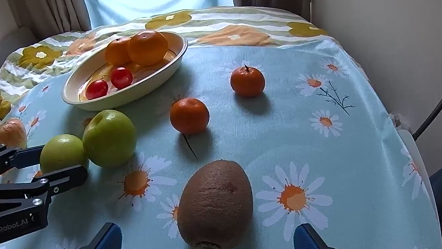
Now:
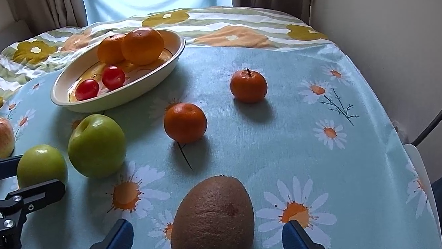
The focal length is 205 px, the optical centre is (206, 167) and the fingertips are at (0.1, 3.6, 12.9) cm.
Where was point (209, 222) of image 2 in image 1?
[211, 198]
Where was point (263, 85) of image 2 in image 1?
[261, 80]
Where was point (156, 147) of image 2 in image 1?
[163, 139]
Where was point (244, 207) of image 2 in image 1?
[242, 185]
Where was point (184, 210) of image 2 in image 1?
[189, 190]
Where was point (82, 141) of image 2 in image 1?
[96, 132]
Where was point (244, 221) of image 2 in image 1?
[242, 197]
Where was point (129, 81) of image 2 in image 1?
[136, 81]
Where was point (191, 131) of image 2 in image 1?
[194, 123]
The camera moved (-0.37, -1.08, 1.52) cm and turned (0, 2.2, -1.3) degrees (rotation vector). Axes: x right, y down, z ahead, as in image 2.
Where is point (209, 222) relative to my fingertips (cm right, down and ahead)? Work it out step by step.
Same point in image 1: (211, 198)
Lens distortion: small
Corrected for the turn = (211, 198) rotated by (0, -2.2, 1.3) degrees = (202, 198)
Shift in y = 198 − 222 = -24 px
Pixels from centre = 198 − 167 = 31 px
Depth = (focal length × move down − pixels from centre × move ahead) / shift = (205 × (-1.08) − 31 × 1.52) / (-24) = (-221.4 − 47.12) / (-24) = -268.52 / (-24) = 11.2 cm
Right of the camera = (x − centre x) × depth / focal length = (209 − 206) × 11.2 / 205 = 0.2 cm
Down from the camera = (y − centre y) × depth / focal length = (222 − 167) × 11.2 / 205 = 3.0 cm
Offset = (right, down, depth) − fingertips = (0.2, 3.0, 11.2) − (0.1, 3.6, 12.9) = (0.1, -0.6, -1.7) cm
Between the fingers? yes
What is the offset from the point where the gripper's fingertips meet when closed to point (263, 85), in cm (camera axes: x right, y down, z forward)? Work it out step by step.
Same point in image 1: (261, 80)
Lens distortion: too large to triangulate
Depth ≈ 18.8 cm
Right of the camera ≈ 5.8 cm
Down from the camera ≈ -8.2 cm
Offset = (right, down, depth) − fingertips = (5.8, -8.2, 18.8) − (0.1, 3.6, 12.9) = (5.7, -11.8, 5.9) cm
Between the fingers? no
